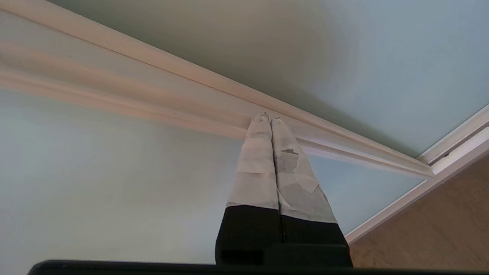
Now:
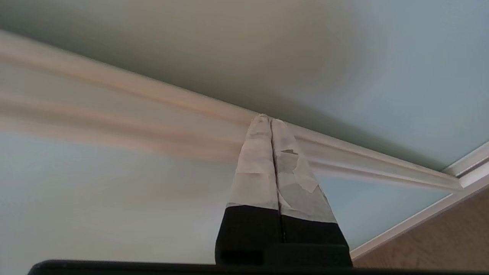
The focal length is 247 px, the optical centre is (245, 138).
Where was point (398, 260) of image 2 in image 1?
[357, 262]
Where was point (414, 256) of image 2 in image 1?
[371, 258]
